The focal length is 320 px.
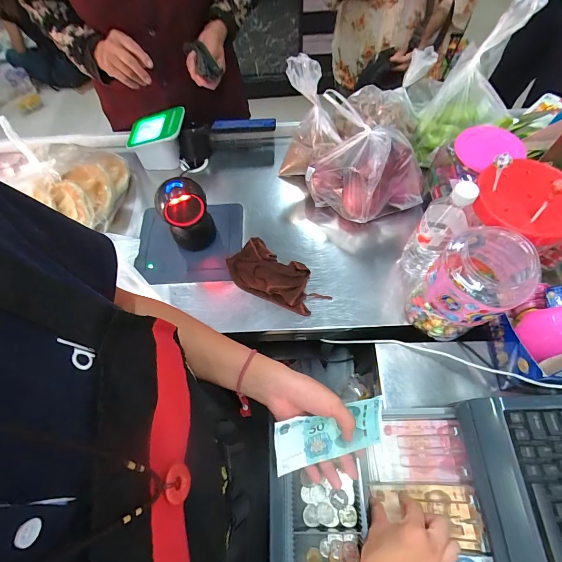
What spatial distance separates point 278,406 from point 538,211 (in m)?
0.45

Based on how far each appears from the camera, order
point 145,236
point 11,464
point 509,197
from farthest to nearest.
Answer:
1. point 145,236
2. point 509,197
3. point 11,464

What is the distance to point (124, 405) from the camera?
0.22 meters

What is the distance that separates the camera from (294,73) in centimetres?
60.5

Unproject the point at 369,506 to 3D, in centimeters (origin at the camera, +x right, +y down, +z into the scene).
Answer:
(12.1, 31.0, 44.3)

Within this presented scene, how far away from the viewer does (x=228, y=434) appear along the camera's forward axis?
1.232 feet

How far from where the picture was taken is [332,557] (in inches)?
16.44

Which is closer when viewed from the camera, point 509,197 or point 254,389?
point 254,389

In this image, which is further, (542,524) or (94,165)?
(94,165)

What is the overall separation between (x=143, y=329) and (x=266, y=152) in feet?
2.28

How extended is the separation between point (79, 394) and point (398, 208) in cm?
67.4

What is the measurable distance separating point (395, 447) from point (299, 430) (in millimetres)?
186

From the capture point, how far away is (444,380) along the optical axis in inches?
22.11

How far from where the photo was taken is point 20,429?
16.2 centimetres

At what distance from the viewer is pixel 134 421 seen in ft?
0.73

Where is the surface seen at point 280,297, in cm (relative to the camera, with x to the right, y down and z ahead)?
(-0.1, 3.3, 63.2)

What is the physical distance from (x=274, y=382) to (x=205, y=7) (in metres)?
0.84

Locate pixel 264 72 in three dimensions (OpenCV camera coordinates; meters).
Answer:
(-0.106, -1.341, 2.072)

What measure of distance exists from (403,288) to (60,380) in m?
0.60

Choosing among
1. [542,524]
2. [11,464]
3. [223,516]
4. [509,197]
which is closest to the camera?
[11,464]

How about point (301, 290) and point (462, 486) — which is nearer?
point (462, 486)

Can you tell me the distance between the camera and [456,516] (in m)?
0.42

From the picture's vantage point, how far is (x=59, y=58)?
2.12m
